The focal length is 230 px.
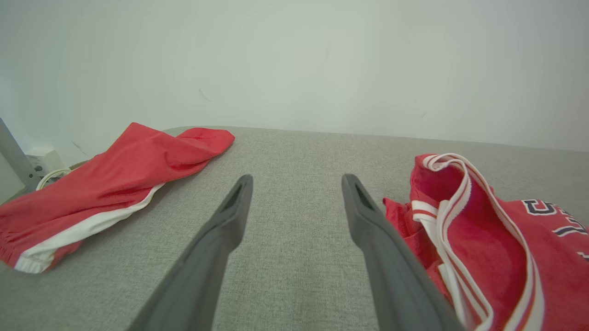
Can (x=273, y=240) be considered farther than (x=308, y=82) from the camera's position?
No

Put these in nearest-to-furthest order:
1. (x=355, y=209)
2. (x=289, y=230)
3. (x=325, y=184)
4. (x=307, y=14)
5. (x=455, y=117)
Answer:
(x=355, y=209) → (x=289, y=230) → (x=325, y=184) → (x=307, y=14) → (x=455, y=117)

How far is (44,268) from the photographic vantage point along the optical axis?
168 millimetres

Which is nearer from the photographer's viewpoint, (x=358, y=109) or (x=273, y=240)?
(x=273, y=240)

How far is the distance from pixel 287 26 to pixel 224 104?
0.767 ft

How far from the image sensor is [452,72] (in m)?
0.49

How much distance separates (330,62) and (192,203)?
420 mm

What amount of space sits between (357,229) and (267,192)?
176 mm

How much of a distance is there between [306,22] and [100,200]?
0.47 m

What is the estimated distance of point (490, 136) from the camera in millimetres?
554

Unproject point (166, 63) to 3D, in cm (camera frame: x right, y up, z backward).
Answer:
(-29.7, 22.8, -52.5)

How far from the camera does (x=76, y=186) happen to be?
21.2cm

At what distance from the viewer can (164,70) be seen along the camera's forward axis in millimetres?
533

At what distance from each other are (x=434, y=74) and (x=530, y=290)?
0.49m

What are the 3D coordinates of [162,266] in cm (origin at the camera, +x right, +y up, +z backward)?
(-10.4, -8.7, -17.8)

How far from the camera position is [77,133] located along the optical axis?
2.062ft

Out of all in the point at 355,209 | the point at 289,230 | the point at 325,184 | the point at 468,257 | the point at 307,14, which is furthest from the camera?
the point at 307,14

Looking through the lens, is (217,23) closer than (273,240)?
No

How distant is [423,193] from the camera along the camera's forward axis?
0.19 metres

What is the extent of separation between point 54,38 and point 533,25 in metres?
1.09

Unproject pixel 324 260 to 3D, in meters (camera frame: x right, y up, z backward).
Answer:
(0.027, -0.083, -0.183)

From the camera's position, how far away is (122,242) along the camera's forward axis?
198 millimetres

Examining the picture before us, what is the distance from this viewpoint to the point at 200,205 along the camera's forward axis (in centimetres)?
23.5
